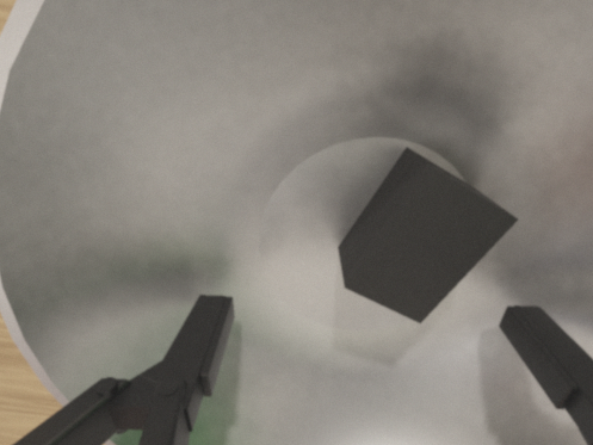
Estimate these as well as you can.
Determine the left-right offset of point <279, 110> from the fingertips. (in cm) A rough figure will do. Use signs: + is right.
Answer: -3
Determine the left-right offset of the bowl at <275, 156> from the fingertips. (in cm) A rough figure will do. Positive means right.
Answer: -3
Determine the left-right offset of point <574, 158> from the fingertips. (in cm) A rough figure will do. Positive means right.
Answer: 6
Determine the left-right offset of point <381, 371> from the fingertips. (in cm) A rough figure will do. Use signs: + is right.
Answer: 1
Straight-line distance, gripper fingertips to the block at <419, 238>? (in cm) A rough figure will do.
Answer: 4
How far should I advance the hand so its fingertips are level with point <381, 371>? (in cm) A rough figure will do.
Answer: 1
